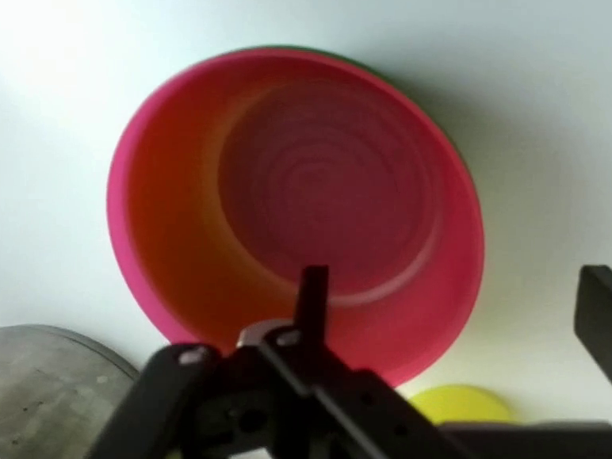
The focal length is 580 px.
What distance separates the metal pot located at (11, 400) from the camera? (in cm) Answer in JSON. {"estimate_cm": 24.4}
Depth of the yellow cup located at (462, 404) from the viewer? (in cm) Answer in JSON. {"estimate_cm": 24.3}
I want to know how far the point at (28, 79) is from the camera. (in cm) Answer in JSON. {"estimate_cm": 23.9}
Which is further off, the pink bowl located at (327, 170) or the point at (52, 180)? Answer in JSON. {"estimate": "point at (52, 180)"}
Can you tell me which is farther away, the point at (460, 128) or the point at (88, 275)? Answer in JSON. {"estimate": "point at (88, 275)"}
